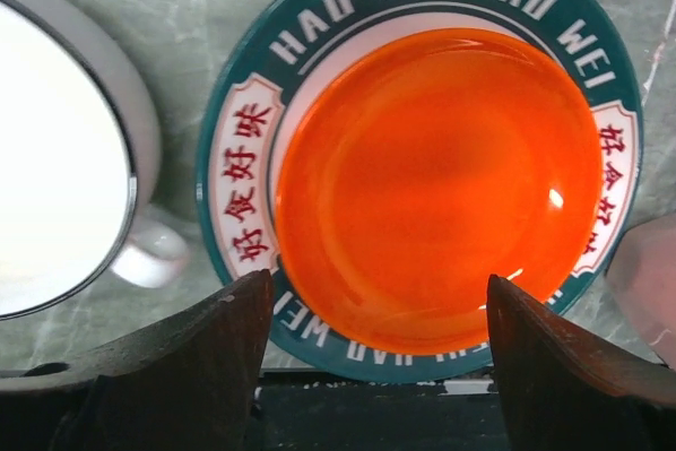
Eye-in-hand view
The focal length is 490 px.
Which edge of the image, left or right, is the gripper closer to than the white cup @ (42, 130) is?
right
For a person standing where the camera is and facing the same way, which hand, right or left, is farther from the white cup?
right
